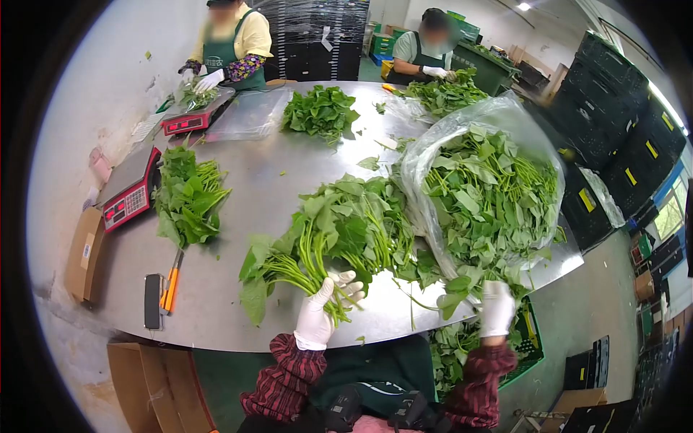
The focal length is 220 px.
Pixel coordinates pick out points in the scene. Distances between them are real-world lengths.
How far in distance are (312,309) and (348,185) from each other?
0.29 metres

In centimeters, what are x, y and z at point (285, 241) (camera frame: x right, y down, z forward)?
(-14.5, 2.4, 37.9)

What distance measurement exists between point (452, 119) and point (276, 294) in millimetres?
664

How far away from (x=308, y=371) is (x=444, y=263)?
0.42m

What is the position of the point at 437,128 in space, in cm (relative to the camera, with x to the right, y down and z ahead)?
(20.4, -28.5, 56.4)

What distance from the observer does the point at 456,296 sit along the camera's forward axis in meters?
0.52

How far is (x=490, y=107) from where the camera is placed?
52.4 cm

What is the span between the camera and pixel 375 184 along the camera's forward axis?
58.1cm

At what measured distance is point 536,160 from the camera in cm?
55.7

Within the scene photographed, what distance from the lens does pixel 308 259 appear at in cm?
35.4

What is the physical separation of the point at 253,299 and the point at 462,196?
19.59 inches

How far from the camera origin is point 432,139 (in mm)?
576

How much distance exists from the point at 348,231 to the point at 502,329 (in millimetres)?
370

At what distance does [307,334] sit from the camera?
12.40 inches

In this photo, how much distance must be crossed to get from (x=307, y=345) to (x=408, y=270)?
0.33 m

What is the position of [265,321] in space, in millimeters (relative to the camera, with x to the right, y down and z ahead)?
(-234, 217, 444)

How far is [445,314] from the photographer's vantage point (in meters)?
0.48

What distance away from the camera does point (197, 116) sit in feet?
2.27
